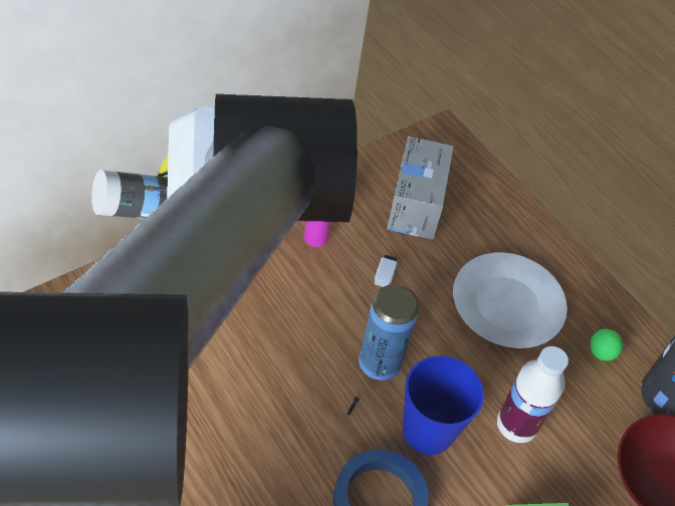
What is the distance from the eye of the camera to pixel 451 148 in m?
1.28

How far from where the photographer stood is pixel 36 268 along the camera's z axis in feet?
4.97

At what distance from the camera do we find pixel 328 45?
1537mm

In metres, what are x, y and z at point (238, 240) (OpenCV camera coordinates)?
(-0.064, -0.008, 0.605)

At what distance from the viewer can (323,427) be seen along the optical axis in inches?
42.80

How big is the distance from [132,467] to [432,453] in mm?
686

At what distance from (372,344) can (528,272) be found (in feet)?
0.92

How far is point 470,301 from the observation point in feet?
3.95

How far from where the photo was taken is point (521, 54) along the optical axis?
2.53m

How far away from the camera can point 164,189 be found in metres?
1.02

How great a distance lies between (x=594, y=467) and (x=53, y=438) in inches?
31.88

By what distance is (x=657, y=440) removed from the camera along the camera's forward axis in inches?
43.60

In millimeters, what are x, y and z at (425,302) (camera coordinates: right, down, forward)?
(113, 64, 1208)

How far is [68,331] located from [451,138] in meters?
1.02

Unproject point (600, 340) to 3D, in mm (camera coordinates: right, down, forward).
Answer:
(325, 109, 1159)

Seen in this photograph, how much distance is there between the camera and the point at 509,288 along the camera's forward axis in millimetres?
1231

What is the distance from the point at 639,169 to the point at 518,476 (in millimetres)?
1431

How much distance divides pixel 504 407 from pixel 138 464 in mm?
716
